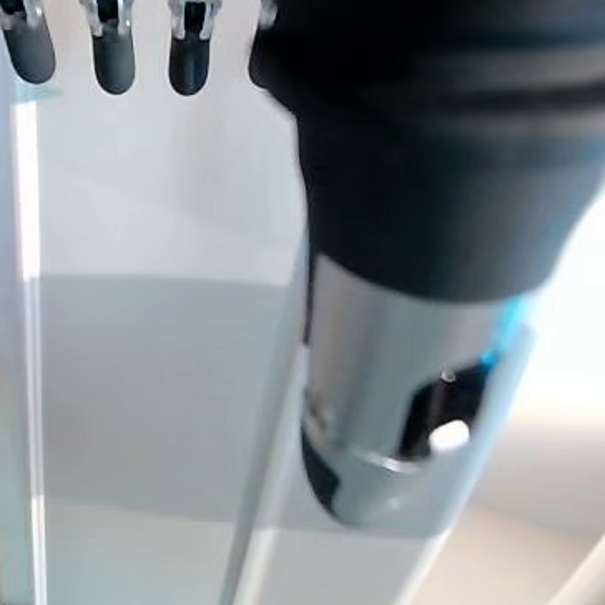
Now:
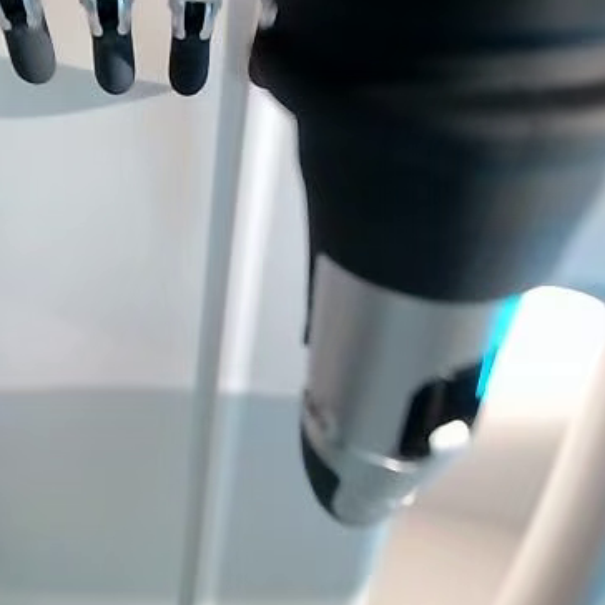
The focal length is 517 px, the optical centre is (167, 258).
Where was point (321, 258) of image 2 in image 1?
on the gripper
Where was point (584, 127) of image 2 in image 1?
on the gripper
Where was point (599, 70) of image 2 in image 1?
on the gripper
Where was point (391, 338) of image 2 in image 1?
on the gripper
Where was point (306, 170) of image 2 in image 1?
on the gripper
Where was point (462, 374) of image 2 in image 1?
on the gripper
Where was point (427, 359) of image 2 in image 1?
on the gripper
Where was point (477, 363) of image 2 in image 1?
on the gripper
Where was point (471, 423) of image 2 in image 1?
on the gripper
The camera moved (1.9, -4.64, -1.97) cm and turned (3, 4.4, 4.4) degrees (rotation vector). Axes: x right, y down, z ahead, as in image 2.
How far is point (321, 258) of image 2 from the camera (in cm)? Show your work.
In image 1: it moves with the camera, so can't triangulate
Depth by eye ≈ 6.7 cm
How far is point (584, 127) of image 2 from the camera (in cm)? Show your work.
In image 1: it moves with the camera, so can't triangulate
Depth by eye ≈ 4.7 cm
